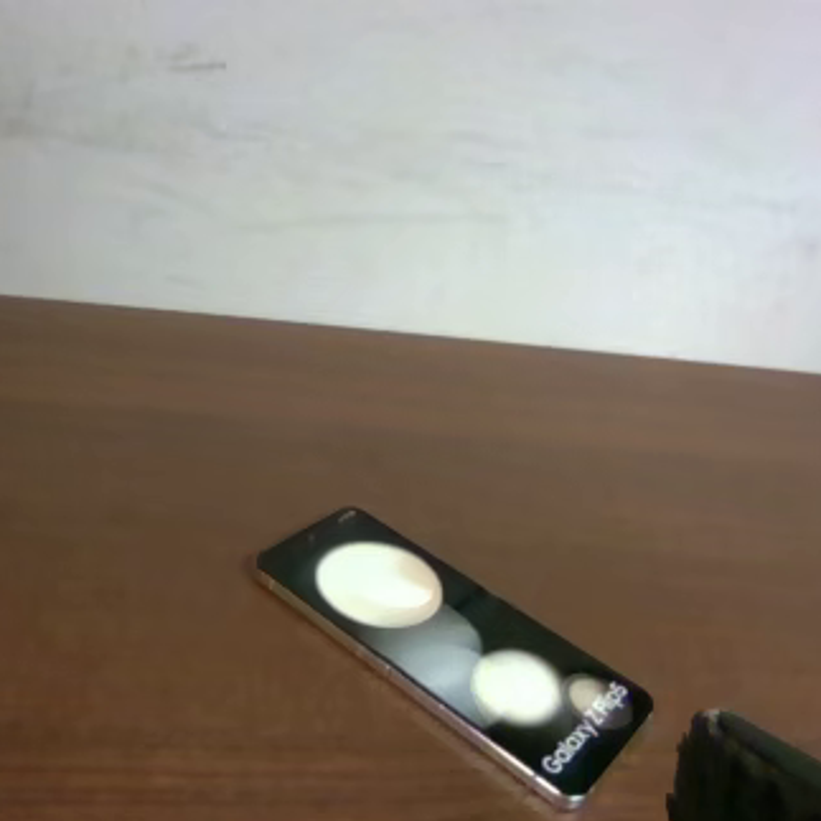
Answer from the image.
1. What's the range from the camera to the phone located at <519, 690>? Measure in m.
It's about 0.329 metres away.
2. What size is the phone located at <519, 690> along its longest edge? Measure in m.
It measures roughly 0.167 metres.
